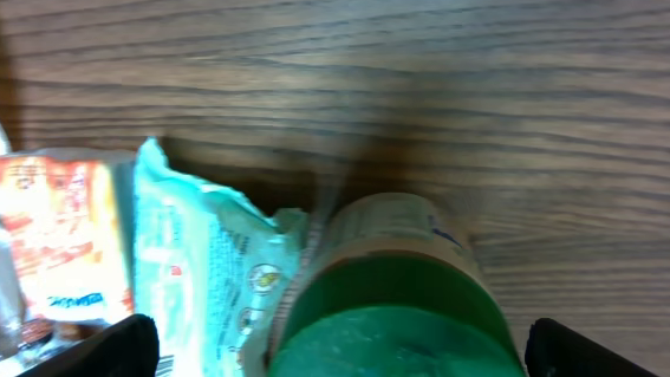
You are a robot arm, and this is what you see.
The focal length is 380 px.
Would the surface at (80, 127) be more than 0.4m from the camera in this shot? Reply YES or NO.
NO
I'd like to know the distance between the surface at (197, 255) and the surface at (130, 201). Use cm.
Somewhere around 3.7cm.
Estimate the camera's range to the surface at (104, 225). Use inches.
Somewhere near 6.2in.
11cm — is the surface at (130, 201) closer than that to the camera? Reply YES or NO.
NO
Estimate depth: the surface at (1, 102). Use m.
Maybe 0.177m.
